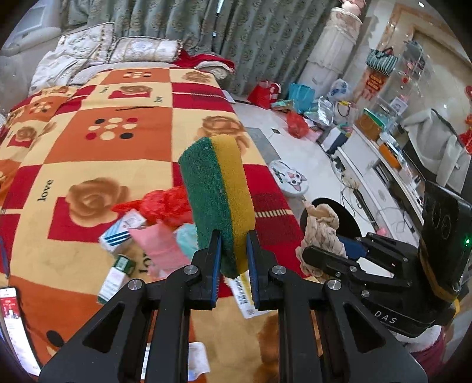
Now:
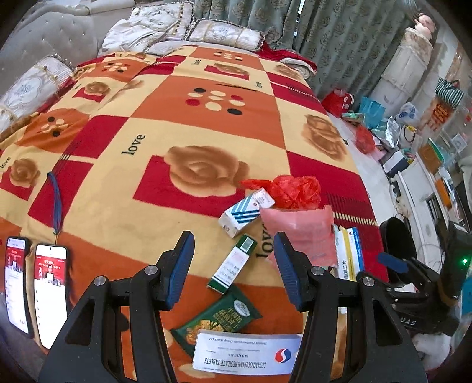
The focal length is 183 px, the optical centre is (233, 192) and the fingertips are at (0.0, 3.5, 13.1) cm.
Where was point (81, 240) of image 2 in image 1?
[22, 279]
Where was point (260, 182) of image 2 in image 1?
[130, 204]
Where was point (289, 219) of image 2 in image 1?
[142, 237]
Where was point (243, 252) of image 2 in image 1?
[119, 270]
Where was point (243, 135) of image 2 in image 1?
[130, 159]
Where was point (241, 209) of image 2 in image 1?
[113, 233]
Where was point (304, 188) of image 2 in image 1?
[170, 200]
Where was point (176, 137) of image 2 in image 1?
[75, 175]
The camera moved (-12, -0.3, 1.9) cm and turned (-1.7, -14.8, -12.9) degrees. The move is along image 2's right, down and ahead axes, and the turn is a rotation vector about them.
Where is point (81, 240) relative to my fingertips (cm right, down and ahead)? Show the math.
In image 1: (22, 279)
Lens distortion: too large to triangulate
Estimated depth: about 17.2 cm
Right of the camera: about -20.1 cm
Down from the camera: about 6.3 cm
Offset = (right, down, depth) - fingertips = (-20.1, 6.3, 17.2) - (0.0, 3.5, 13.1) = (-20.1, 2.8, 4.1) cm
Between the fingers? no
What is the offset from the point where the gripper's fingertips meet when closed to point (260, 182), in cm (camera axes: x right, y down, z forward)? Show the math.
In image 1: (130, 204)
Lens distortion: too large to triangulate
Estimated depth: about 24.1 cm
Right of the camera = (x - centre x) * depth / focal length = (260 - 233) * 24.1 / 183 = 3.6 cm
Down from the camera = (y - centre y) * depth / focal length = (182 - 192) * 24.1 / 183 = -1.3 cm
Offset = (right, down, depth) - fingertips = (3.6, -1.3, 24.1) - (0.0, 3.5, 13.1) = (3.6, -4.8, 11.0) cm
Between the fingers? no
